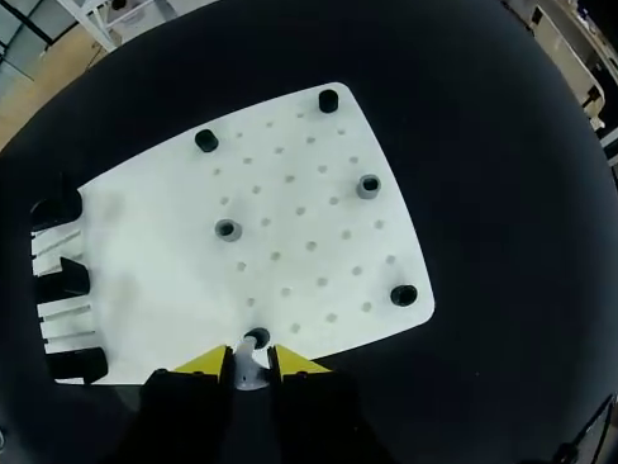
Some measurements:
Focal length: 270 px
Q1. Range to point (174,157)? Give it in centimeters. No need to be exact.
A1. Roughly 16 cm.

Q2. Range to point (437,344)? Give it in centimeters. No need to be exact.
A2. Roughly 14 cm.

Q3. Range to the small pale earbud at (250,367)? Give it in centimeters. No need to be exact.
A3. Roughly 9 cm.

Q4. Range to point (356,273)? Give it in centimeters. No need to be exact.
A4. Roughly 14 cm.

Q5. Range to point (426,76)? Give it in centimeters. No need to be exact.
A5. Roughly 17 cm.

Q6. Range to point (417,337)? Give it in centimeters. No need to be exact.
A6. Roughly 14 cm.

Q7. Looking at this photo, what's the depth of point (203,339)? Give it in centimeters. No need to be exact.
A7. Roughly 13 cm.

